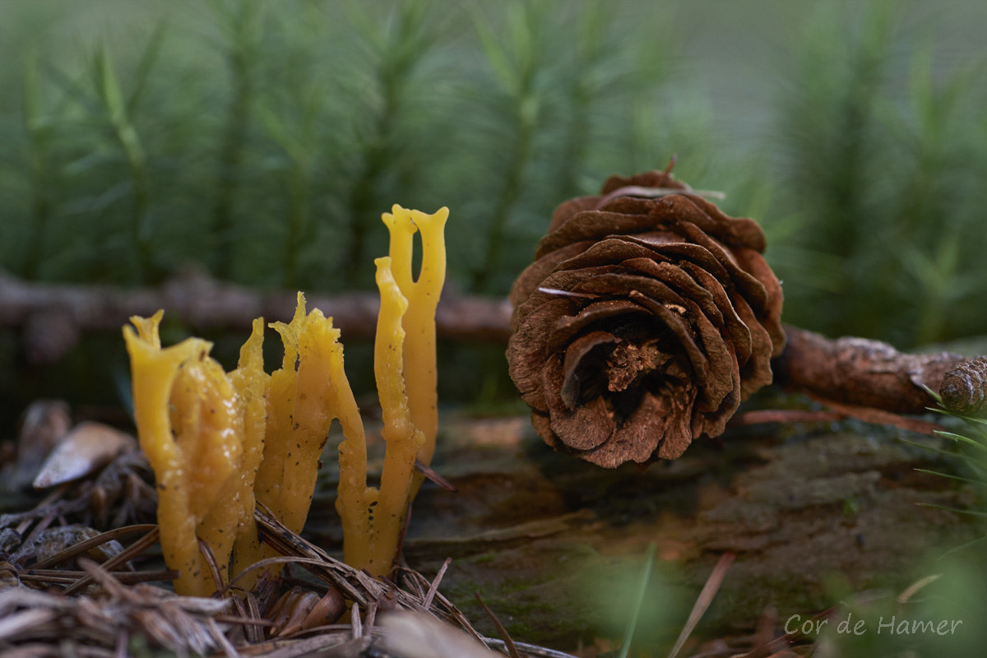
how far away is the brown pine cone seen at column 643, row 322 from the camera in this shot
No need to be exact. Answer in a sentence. The range from the camera to the brown pine cone seen at column 643, row 322 is 3 inches.
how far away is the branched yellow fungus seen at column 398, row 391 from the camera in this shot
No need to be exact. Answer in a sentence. The range from the camera to the branched yellow fungus seen at column 398, row 391 is 3 inches.
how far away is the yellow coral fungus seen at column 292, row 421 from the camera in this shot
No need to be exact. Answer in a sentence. The range from the camera to the yellow coral fungus seen at column 292, row 421 is 3 inches.
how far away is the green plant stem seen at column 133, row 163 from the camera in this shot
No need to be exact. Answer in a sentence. The range from the camera to the green plant stem seen at column 133, row 163 is 5 inches.
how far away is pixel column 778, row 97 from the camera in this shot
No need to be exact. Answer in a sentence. The range from the camera to pixel column 778, row 97 is 6 inches.
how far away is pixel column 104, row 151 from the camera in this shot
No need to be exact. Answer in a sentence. The range from the camera to pixel column 104, row 151 is 5 inches.
